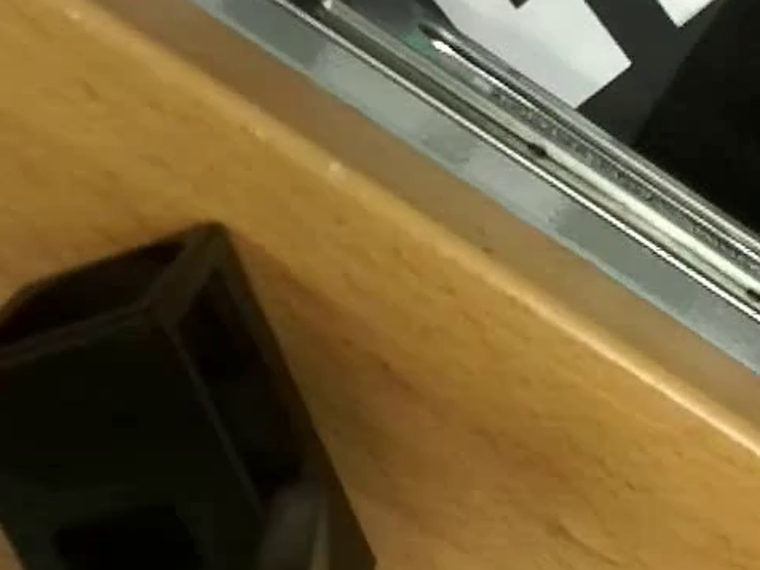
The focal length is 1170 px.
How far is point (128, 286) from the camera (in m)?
0.20
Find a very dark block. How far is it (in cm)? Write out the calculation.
Location: (117, 404)
Endpoints: (10, 541), (303, 407)
Size in the image = sqrt((303 - 10)^2 + (541 - 407)^2) = 322 px
Physical size ≈ 5.7 cm
Depth = focal length * physical size / size in the image = 1170 * 5.7 / 322 = 20.7 cm
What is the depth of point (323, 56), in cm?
25.6
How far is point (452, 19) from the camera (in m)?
0.42
